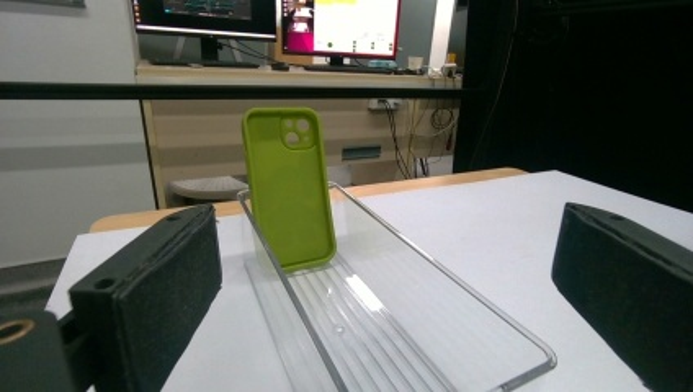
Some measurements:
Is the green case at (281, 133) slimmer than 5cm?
No

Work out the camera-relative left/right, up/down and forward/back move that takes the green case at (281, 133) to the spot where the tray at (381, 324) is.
9.0cm right, then 16.1cm down, then 6.3cm back

